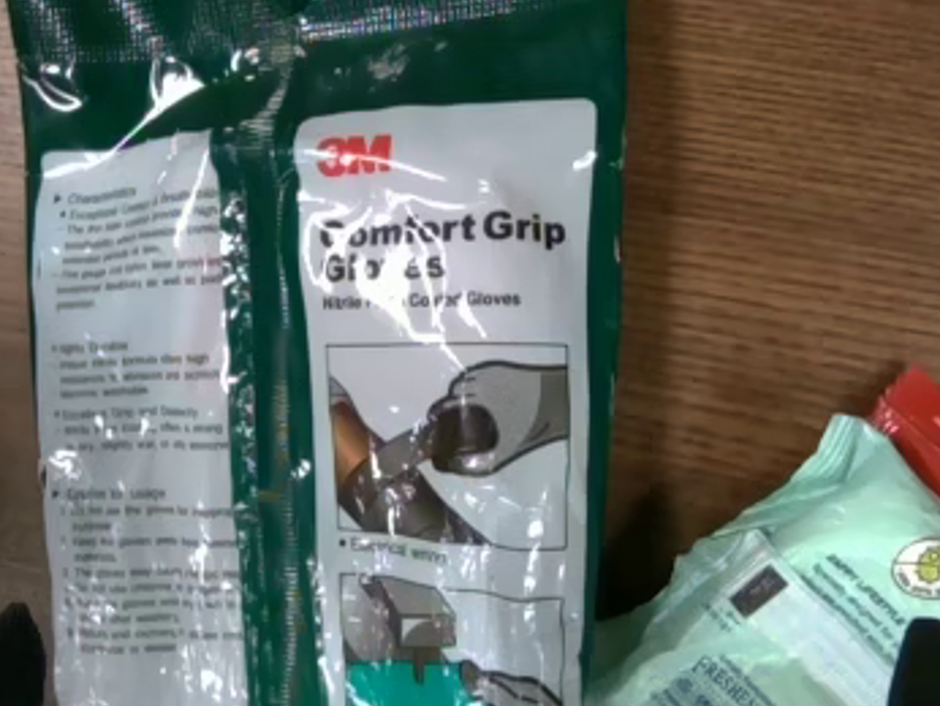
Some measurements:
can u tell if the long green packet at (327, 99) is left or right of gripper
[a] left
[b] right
a
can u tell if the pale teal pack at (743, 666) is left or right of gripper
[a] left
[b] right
b
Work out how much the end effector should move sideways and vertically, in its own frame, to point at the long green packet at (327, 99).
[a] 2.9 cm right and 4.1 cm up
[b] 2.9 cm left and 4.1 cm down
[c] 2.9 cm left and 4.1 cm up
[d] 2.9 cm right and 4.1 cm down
c
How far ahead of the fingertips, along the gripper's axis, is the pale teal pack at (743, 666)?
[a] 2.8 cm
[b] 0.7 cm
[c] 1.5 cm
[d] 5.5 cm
d
